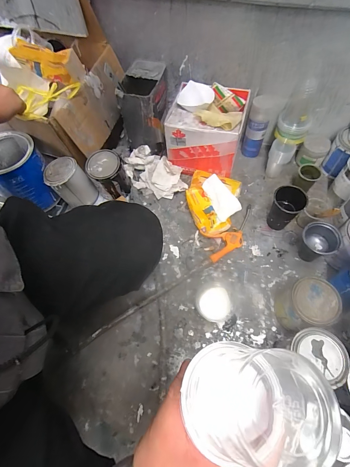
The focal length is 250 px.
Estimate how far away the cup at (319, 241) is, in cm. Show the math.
Edges: (300, 241), (341, 241)
True span ≈ 11.2 cm
Span in the image = 341 - 300 = 41 px
Depth = focal length · true span / span in the image = 250 · 11.2 / 41 = 68.3 cm
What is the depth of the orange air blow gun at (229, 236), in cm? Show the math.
Edges: (250, 204), (211, 263)
True span ≈ 21.2 cm
Span in the image = √((250 - 211)² + (263 - 204)²) = 71 px
Depth = focal length · true span / span in the image = 250 · 21.2 / 71 = 74.6 cm
